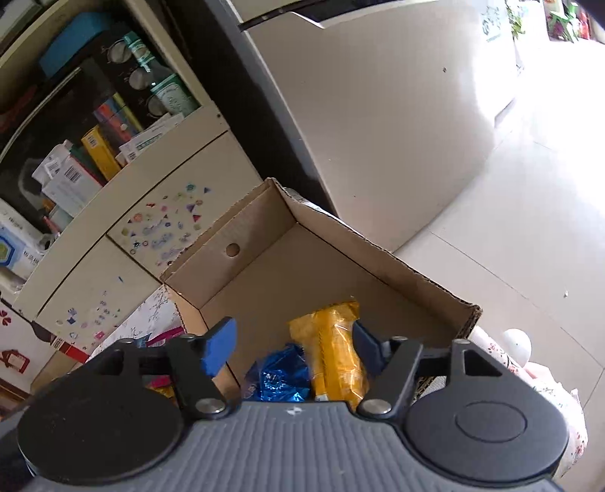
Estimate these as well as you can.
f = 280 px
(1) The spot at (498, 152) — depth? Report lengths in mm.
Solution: 708 mm
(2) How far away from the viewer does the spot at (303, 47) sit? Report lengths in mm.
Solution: 296 mm
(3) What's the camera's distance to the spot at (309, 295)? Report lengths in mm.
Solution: 316 mm
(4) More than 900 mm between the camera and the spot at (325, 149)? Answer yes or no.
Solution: no
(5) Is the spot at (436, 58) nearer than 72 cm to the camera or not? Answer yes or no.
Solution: yes
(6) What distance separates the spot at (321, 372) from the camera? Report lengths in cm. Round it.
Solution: 20 cm
